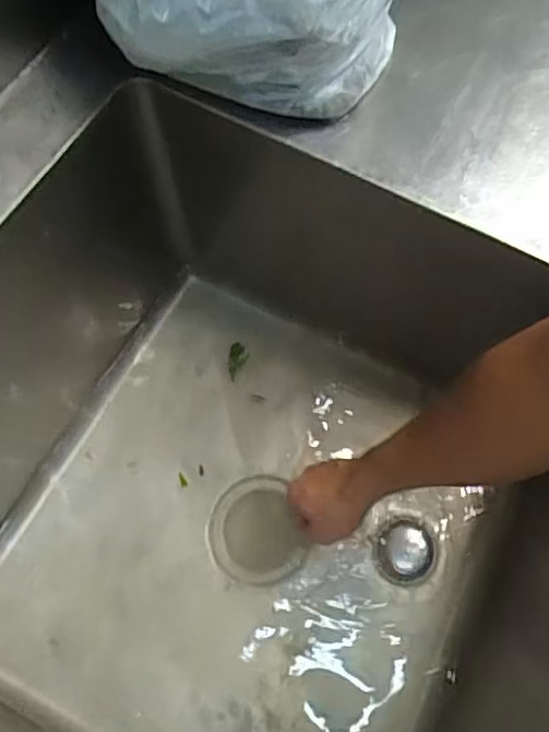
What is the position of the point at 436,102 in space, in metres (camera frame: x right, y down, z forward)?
(0.141, -0.230, 0.536)

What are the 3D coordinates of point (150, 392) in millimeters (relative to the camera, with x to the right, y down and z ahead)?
(-142, 28, 792)

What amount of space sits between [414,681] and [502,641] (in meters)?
0.11

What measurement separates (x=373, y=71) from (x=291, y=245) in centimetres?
23.5

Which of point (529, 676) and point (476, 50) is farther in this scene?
point (529, 676)

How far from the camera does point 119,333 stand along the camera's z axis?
0.78 metres

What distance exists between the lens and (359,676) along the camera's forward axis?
71.7cm

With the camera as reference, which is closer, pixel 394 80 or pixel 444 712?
pixel 394 80

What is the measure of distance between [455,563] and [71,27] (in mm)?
677

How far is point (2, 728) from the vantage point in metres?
0.68

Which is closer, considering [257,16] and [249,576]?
[257,16]

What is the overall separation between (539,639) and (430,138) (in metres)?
0.57

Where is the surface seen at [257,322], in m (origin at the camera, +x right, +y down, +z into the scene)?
(-0.020, -0.058, 0.842)

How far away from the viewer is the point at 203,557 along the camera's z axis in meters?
0.76

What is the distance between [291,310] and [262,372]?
0.09 meters

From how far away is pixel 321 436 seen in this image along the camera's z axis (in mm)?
765

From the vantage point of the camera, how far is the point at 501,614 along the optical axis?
750 mm

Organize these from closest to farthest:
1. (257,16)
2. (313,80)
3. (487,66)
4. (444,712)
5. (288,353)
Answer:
(257,16)
(313,80)
(487,66)
(444,712)
(288,353)

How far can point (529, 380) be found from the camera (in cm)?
38.9

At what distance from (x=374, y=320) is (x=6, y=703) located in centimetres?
53.8

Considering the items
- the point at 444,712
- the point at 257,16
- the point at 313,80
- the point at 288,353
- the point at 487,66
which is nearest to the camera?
the point at 257,16

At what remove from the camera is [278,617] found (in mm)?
733

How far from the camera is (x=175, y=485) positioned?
0.78m
